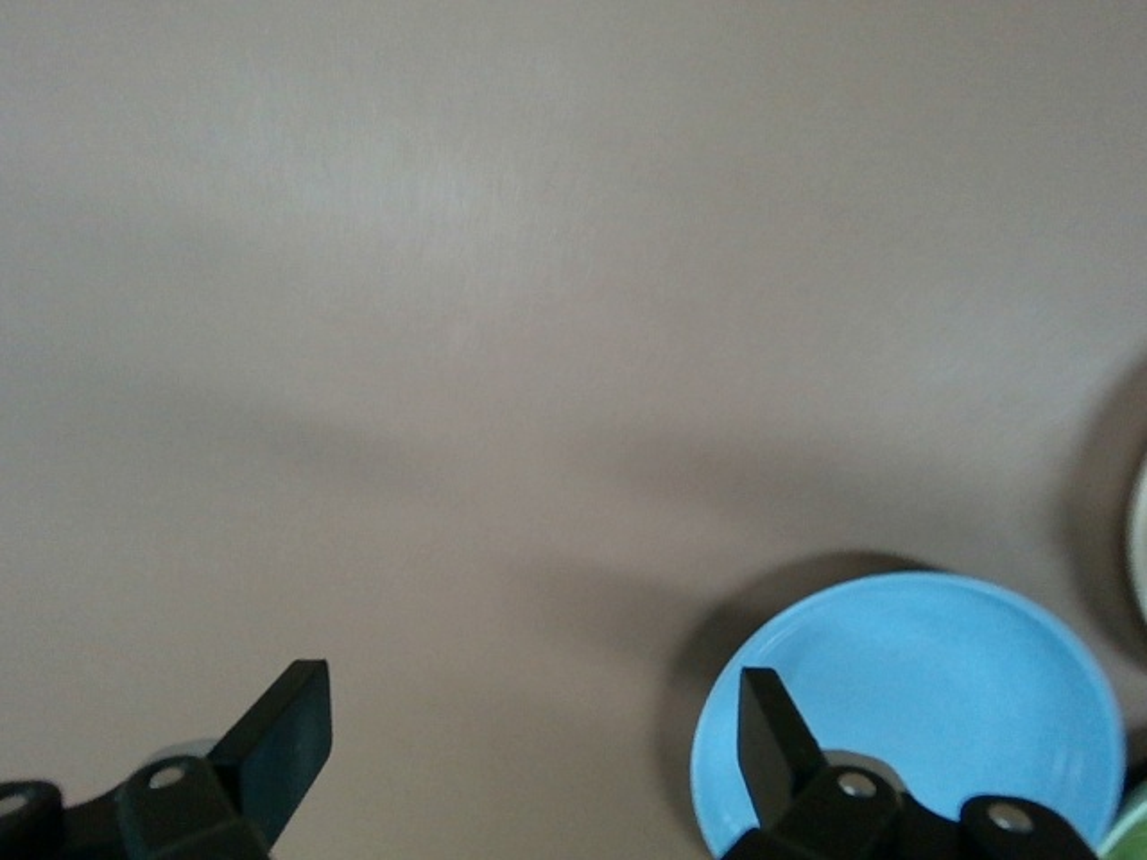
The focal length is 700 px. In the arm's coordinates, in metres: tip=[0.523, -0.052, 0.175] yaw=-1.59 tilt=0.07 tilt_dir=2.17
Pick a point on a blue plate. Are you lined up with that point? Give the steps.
Blue plate: at (914, 708)
Spot straight below the gripper: (579, 518)
Offset right in the image ~ 0.166 m
Offset up in the image ~ -0.098 m
Image right, in the arm's axes = (cos(yaw), sin(yaw)) = (cos(-1.59), sin(-1.59)) = (-0.019, -1.000)
Image up, in the arm's axes = (-sin(yaw), cos(yaw)) = (1.000, -0.019)
Move = offset right * image right + offset up * image up = 0.166 * (-0.019, -1.000) + (-0.098) * (1.000, -0.019) = (-0.101, -0.164) m
Goal = tip + move = (0.523, -0.052) + (-0.101, -0.164) = (0.422, -0.216) m
Distance to move = sqrt((-0.101)**2 + (-0.164)**2) = 0.193 m
Lined up (within 0.02 m)? 0.193 >= 0.02, so no
